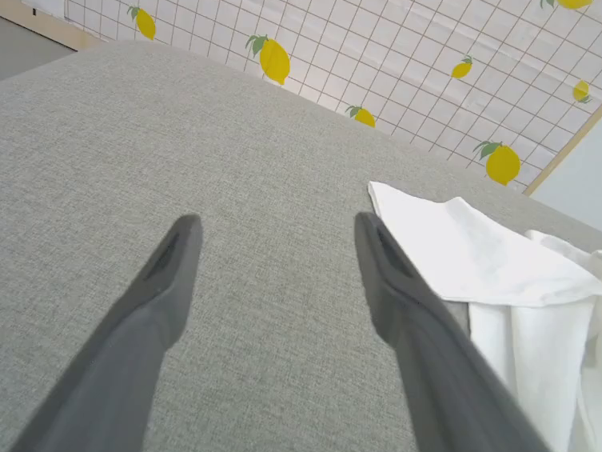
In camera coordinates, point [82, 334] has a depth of 0.17 metres.
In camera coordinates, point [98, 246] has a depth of 0.20 metres.
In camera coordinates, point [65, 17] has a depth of 0.92 metres.
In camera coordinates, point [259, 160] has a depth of 0.29 metres.
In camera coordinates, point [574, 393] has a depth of 0.22 metres.
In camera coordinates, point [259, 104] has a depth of 0.37 metres.
